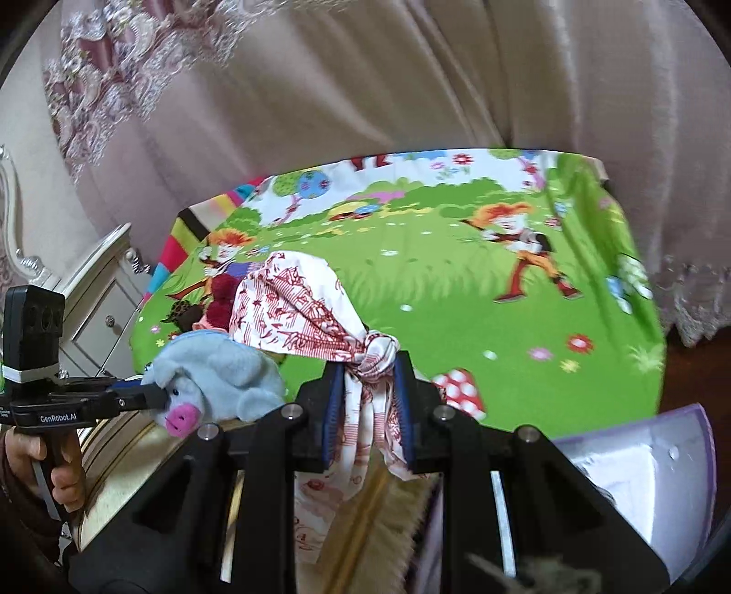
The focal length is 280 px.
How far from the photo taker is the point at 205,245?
57.3 centimetres

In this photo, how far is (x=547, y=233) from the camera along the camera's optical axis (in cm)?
38.3

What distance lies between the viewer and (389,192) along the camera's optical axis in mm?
627

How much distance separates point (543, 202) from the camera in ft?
1.45

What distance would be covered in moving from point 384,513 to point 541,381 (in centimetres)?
18.6

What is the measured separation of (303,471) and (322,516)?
4.9cm

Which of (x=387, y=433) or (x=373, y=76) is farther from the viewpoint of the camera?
(x=373, y=76)

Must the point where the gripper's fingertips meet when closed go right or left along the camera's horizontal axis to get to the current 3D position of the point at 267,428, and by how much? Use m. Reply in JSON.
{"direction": "left", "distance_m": 0.030}

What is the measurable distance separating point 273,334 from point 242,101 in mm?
696

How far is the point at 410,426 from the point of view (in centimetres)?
7.3

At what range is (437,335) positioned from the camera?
11.88 inches

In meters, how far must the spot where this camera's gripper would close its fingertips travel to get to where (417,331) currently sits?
0.19

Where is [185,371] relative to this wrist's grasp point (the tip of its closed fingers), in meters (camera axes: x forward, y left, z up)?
(0.042, 0.139, -0.029)

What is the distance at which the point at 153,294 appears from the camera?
0.46m

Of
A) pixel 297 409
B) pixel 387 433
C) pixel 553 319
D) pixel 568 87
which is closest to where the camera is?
pixel 297 409

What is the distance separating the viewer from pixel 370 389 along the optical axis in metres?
0.11

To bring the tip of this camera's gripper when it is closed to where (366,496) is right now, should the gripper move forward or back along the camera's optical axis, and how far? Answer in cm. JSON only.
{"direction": "forward", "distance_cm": 2.6}

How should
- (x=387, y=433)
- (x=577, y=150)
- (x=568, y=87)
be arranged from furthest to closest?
(x=577, y=150) > (x=568, y=87) > (x=387, y=433)

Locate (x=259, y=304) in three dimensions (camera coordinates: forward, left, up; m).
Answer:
(0.113, 0.047, -0.008)

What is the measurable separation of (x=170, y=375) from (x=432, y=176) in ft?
2.05

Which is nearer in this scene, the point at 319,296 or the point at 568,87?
the point at 319,296

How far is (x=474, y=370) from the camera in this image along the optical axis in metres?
0.26

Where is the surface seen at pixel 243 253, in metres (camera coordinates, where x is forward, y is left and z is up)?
(0.586, 0.281, 0.070)

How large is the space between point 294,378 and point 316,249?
26.6 centimetres

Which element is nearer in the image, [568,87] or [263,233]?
[568,87]

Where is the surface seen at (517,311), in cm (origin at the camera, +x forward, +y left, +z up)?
(29.4, -17.2, -3.2)

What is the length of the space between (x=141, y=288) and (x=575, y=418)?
90.7cm
